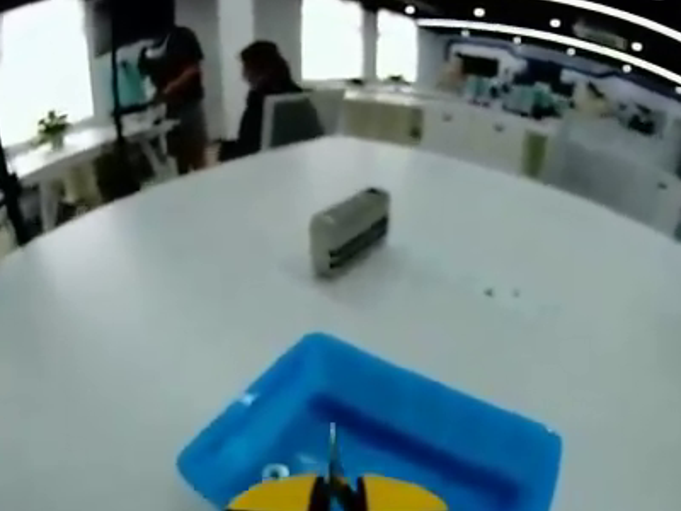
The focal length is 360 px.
Weighing pixel column 470, row 157 against pixel column 159, row 460 for camera distance, the nearer is pixel column 159, row 460.
In this photo, of pixel column 503, row 455 and pixel column 603, row 91, the more distant one is pixel column 603, row 91.
The camera is separated from pixel column 189, row 258 by 41.8 centimeters.
Between pixel column 491, row 307 and pixel column 467, row 237, the lens is nearest to pixel column 491, row 307.
Between pixel column 467, row 237 and pixel column 189, row 258, the distance is 36.4 centimeters.
From pixel column 603, row 91 to pixel column 491, row 307 it is 566.4 centimeters.
The 3D distance between pixel column 159, row 460 and pixel column 503, row 455 comes to 21.7 centimeters.
